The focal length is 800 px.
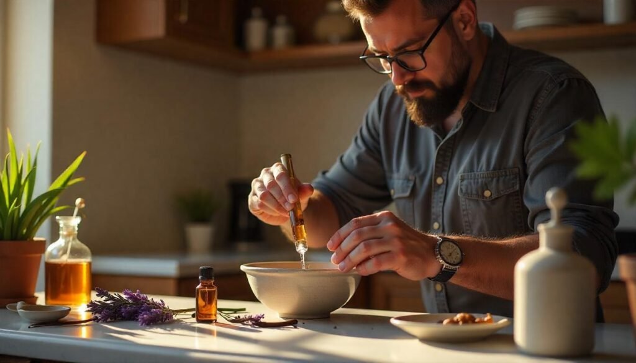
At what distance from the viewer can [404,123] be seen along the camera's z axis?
220cm

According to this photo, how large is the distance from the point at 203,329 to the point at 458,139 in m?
0.93

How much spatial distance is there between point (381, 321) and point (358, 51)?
216cm

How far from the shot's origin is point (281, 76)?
4.05m

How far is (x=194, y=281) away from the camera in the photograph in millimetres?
2914

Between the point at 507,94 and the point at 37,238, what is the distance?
1.15 m

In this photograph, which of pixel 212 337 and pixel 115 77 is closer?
pixel 212 337

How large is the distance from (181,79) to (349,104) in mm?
812

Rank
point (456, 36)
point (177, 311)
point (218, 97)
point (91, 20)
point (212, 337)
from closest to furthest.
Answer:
1. point (212, 337)
2. point (177, 311)
3. point (456, 36)
4. point (91, 20)
5. point (218, 97)

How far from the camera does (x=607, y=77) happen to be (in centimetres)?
334

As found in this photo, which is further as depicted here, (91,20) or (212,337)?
(91,20)

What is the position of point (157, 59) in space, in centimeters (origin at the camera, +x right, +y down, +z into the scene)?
(-73, -56, 361)

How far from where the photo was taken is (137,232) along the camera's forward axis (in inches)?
138

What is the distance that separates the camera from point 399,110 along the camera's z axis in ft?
7.32

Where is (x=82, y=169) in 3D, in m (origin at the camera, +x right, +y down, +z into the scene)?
(-0.94, -0.05, 3.18)

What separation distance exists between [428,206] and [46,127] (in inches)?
65.3

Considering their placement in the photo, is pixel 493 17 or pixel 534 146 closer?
pixel 534 146

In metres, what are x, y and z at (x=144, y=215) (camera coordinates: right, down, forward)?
(-0.77, 0.15, 3.54)

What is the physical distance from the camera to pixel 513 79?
1939mm

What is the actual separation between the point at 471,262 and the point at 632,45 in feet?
7.18

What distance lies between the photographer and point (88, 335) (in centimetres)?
130

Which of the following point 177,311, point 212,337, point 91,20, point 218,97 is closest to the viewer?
point 212,337

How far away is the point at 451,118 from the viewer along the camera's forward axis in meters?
2.09
